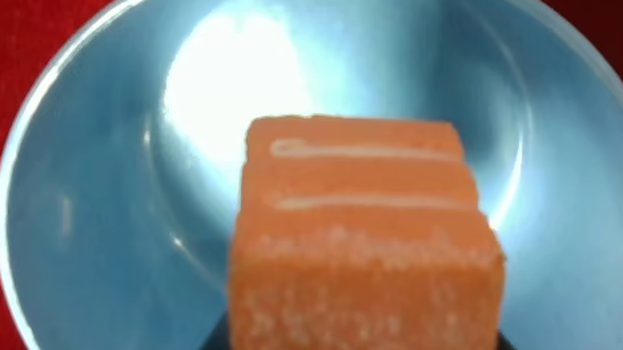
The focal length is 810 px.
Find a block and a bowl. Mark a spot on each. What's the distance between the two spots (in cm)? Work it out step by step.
Block: pixel (366, 300), depth ≈ 7.8 cm
Bowl: pixel (79, 261), depth ≈ 16.4 cm
Gap across the image ≈ 5.4 cm
Depth gap = 16.4 - 7.8 = 8.6 cm
Total distance = √(gap across the image² + depth gap²) = √(5.4² + 8.6²) = 10.2 cm
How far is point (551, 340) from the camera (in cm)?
16.7
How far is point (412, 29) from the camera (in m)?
0.181
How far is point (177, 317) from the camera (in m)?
0.188
